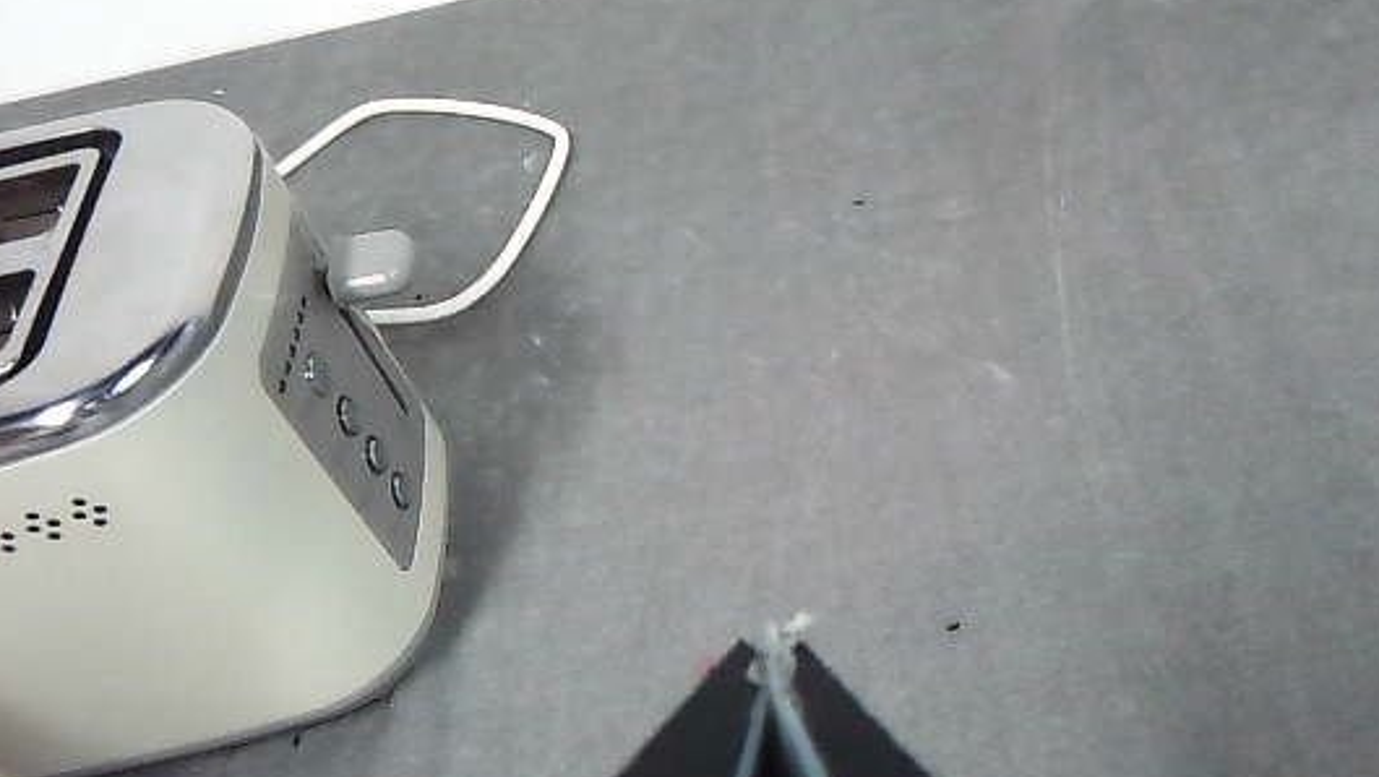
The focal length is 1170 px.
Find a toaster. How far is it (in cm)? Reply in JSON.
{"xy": [147, 494], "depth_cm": 32.7}
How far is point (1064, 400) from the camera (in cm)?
47.8
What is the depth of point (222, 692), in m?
0.399
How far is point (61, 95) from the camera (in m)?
0.770
